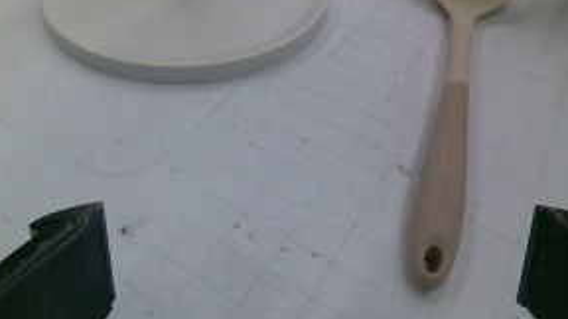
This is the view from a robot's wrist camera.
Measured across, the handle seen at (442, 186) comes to 2 cm.
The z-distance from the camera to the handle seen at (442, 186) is 20 cm.
